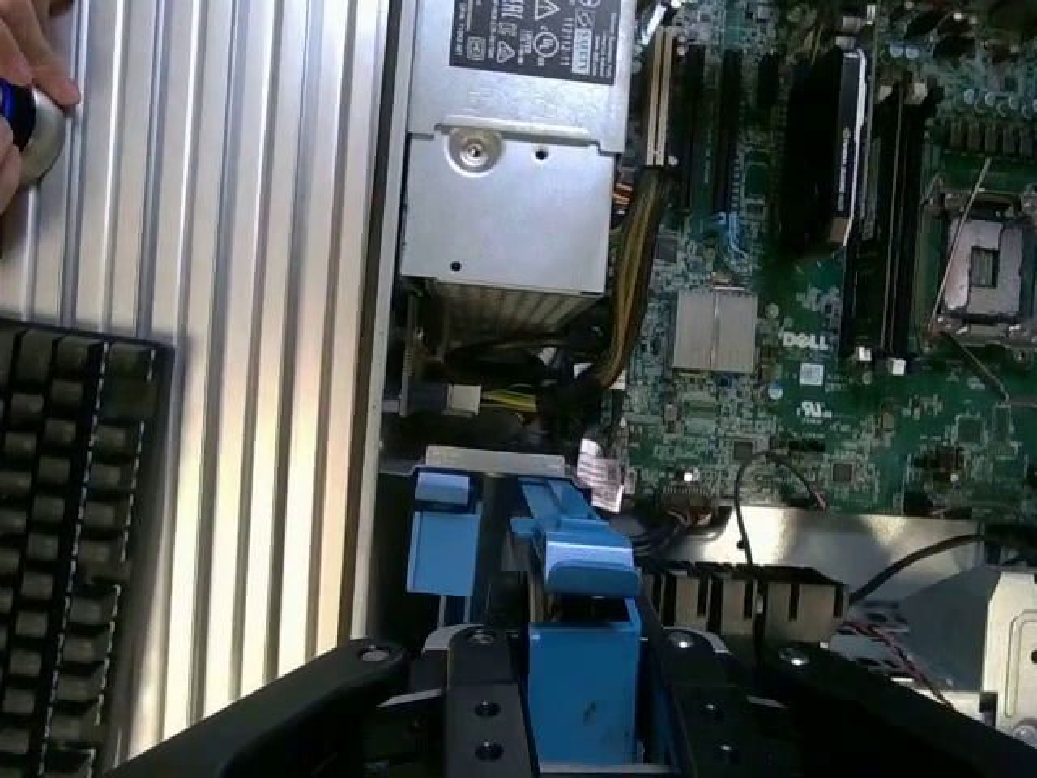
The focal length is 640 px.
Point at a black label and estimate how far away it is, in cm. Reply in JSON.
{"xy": [553, 39], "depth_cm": 19.2}
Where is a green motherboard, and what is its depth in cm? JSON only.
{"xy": [937, 438], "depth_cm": 35.8}
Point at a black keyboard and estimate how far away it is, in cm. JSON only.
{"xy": [85, 404], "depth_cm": 31.6}
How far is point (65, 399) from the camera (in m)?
0.31
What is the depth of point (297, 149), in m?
0.36
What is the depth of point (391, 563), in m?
0.21
